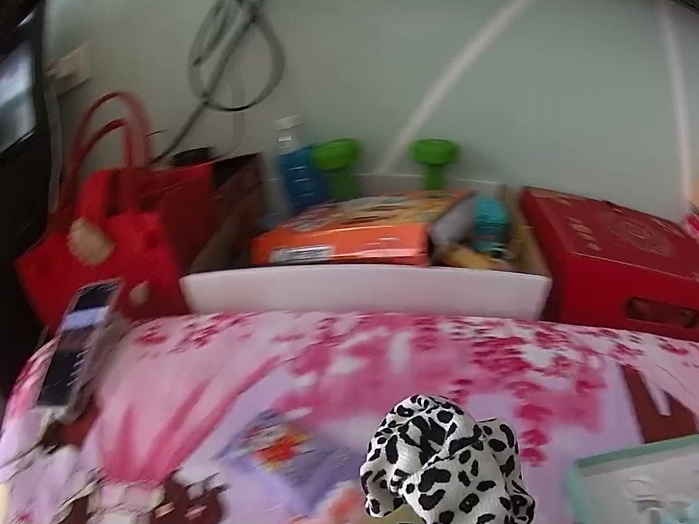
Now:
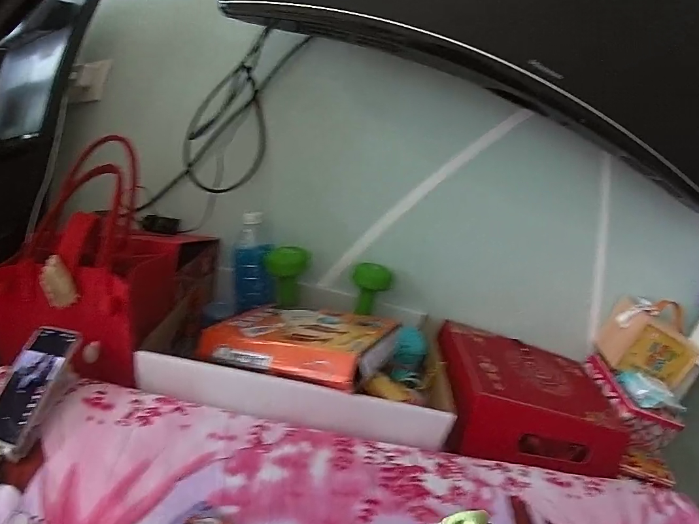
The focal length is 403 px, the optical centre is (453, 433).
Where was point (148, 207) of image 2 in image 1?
[174, 148]
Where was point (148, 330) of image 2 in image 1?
[193, 254]
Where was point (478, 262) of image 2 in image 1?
[549, 122]
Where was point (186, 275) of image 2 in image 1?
[227, 193]
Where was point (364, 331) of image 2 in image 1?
[434, 202]
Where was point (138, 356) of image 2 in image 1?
[188, 281]
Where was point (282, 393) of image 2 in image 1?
[349, 280]
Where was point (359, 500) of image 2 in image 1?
[448, 381]
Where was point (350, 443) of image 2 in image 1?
[433, 321]
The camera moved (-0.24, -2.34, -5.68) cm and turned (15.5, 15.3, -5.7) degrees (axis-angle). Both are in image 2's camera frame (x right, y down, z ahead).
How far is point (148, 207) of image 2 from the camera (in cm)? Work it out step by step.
Match in image 1: (174, 148)
Lens distortion: too large to triangulate
Depth by eye ≈ 46.6 cm
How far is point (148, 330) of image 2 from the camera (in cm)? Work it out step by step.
Match in image 1: (193, 254)
Lens distortion: too large to triangulate
Depth by eye ≈ 38.0 cm
